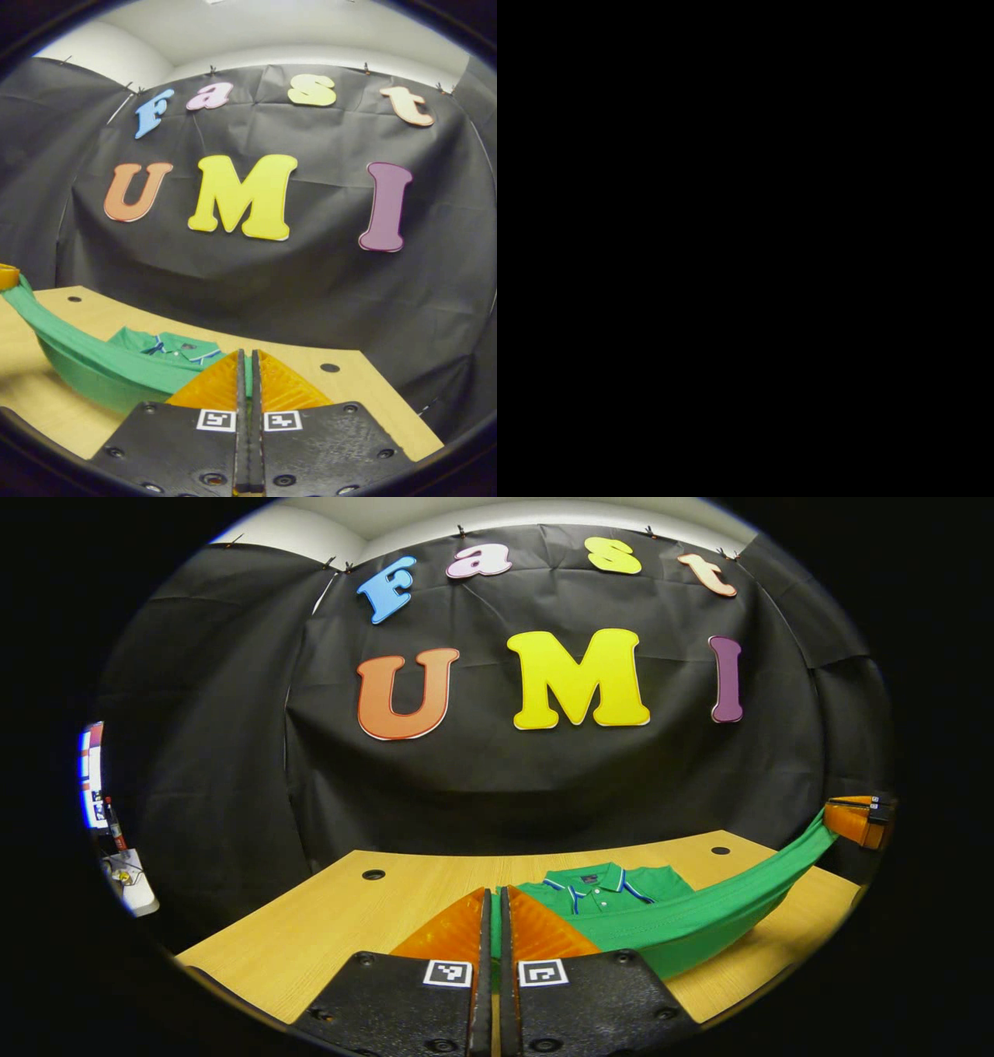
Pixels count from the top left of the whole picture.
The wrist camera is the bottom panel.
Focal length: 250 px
the point at (303, 811) behind the wooden table near (341, 917) (depth): 0.289 m
the point at (600, 678) behind the point at (559, 908) (depth): 0.171 m
the point at (300, 669) behind the green polo shirt near (621, 893) (depth): 0.192 m
the point at (548, 605) behind the point at (622, 908) (depth): 0.193 m
lens-to-point at (661, 809) distance: 0.558 m
the point at (300, 669) → the point at (661, 809) length: 1.210 m
dist the wooden table near (341, 917) to the green polo shirt near (621, 893): 0.489 m
the point at (303, 811) to the point at (600, 678) straight line: 0.932 m
